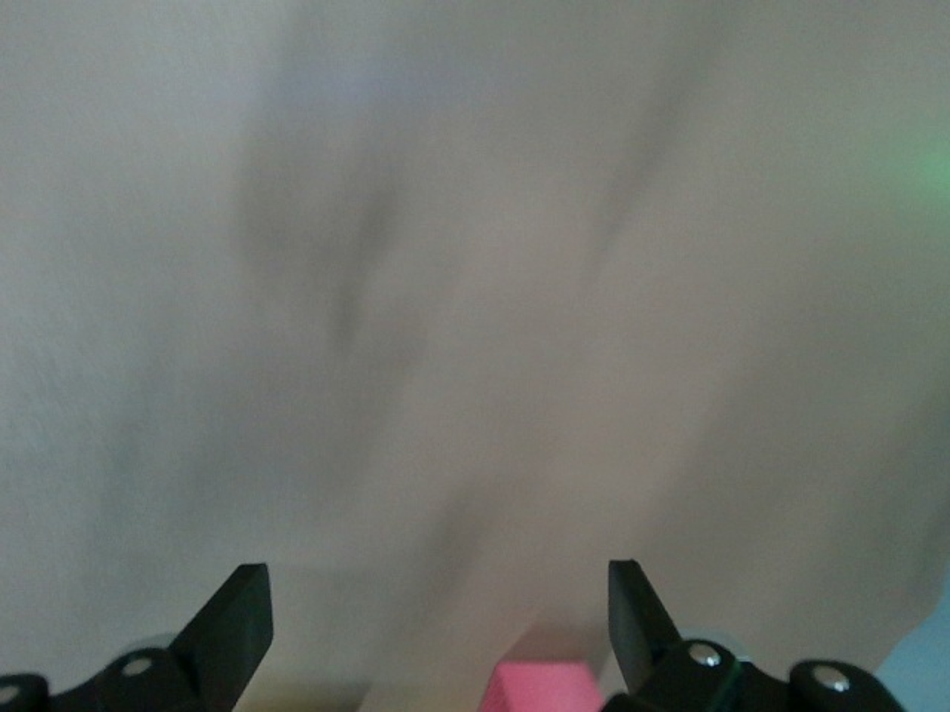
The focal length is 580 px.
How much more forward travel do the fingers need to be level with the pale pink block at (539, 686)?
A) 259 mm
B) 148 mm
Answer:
B)
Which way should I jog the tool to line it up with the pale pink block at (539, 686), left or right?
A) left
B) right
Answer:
B)
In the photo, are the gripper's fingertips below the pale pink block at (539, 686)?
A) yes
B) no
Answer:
B)
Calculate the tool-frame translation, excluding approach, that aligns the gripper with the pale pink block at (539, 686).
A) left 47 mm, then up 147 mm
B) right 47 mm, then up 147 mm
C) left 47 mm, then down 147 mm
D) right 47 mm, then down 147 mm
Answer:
D)
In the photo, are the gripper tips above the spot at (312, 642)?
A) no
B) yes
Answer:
B)
